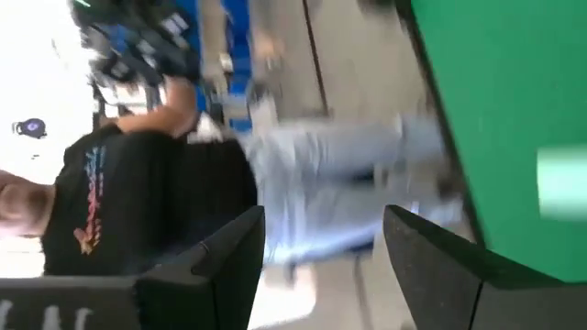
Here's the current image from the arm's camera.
After a 5 centimetres push forward along its pointing axis, is the end effector still shy of the mint-green block? Write 1 for yes and 0 for no.
Answer: 1
to reach the mint-green block do the jaws go right? Write 1 for yes and 0 for no.
Answer: 1
